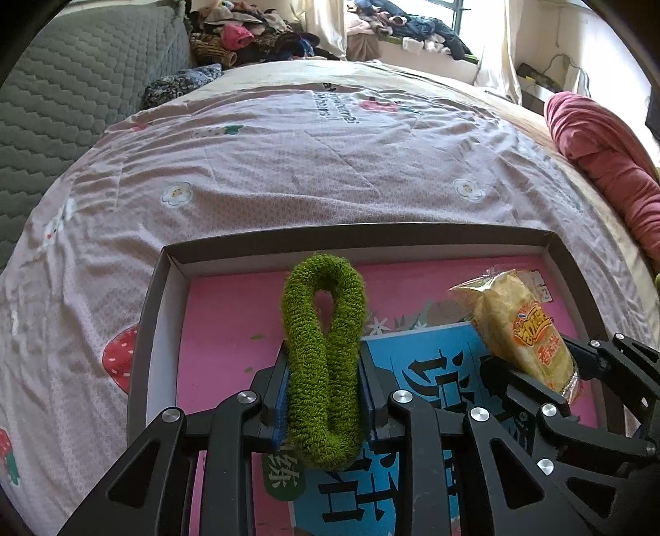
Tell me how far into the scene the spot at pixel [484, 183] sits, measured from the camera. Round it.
around 22 cm

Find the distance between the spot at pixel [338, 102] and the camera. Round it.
around 35 cm

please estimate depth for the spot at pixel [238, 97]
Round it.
around 37 cm

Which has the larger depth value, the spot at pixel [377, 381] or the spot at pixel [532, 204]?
the spot at pixel [532, 204]

